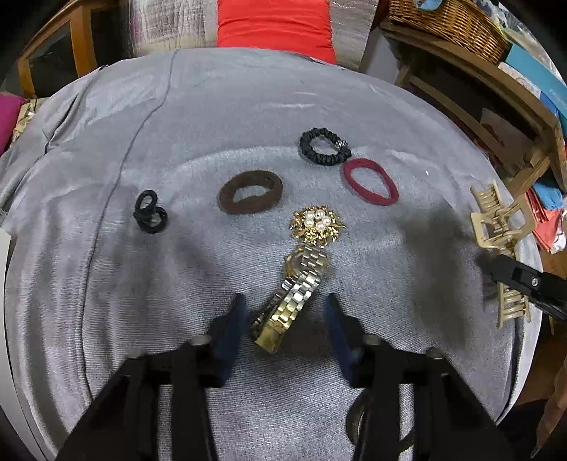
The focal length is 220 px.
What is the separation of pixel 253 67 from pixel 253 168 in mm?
406

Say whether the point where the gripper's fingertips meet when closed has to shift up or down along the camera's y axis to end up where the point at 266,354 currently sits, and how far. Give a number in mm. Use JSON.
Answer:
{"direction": "down", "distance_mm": 27}

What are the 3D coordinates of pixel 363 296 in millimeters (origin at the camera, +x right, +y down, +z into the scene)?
(52, 34, 132)

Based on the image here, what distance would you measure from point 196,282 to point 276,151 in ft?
0.46

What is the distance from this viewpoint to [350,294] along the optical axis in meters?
0.13

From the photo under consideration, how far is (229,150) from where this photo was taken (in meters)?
0.20

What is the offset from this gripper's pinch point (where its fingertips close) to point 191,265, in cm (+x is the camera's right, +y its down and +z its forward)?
(-6.0, -2.0, 0.5)

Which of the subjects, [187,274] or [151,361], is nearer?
[151,361]

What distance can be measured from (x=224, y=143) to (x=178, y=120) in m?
0.11

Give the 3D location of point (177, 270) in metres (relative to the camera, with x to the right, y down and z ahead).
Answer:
(-0.071, 0.018, 0.133)

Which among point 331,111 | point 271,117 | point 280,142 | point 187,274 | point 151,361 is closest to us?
point 151,361

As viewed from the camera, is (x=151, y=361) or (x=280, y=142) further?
(x=280, y=142)

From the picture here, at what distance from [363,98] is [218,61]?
13.37 inches

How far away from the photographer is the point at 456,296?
13.4cm

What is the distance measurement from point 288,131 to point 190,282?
0.19m

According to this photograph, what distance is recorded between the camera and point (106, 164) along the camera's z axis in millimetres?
182

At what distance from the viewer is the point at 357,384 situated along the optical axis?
64 mm

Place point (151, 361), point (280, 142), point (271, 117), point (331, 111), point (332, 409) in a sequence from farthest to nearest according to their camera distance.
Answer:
point (331, 111) > point (271, 117) > point (280, 142) > point (332, 409) > point (151, 361)

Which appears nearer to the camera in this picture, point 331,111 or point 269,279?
point 269,279

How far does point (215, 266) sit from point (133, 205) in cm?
10.6

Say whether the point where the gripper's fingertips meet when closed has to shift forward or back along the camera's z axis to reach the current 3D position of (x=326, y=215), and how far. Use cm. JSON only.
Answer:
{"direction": "forward", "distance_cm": 2.3}

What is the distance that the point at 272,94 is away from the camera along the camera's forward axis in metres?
0.28

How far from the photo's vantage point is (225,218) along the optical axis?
15.6 centimetres

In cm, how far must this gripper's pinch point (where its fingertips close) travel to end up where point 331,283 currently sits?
3.3

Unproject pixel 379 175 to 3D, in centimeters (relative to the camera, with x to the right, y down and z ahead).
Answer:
(9.4, -6.7, 19.2)

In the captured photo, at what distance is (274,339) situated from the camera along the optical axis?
103 mm

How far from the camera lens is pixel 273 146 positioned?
0.20m
